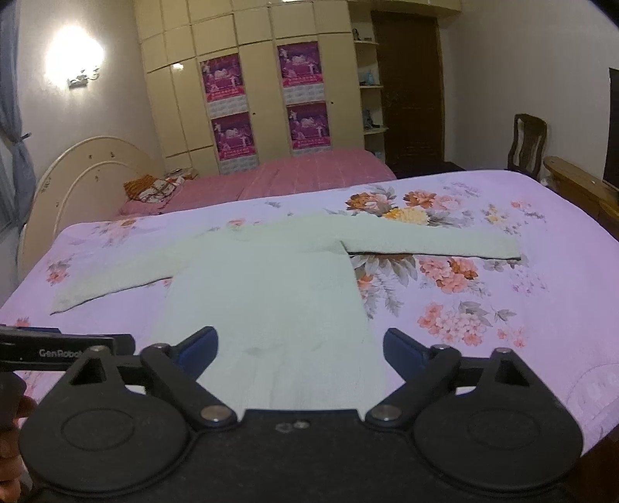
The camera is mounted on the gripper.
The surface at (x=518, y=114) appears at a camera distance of 1.84 meters.
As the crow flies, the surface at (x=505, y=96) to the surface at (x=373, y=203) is 2.66 meters.
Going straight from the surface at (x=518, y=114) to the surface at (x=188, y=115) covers 3.20 meters.
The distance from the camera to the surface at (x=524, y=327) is 0.34 meters.
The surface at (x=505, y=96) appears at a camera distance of 1.98 meters.
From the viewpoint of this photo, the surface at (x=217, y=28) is 1.98 meters away.
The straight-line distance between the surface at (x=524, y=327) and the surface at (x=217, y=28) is 3.13 meters.
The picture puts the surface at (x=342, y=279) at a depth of 0.51 meters.
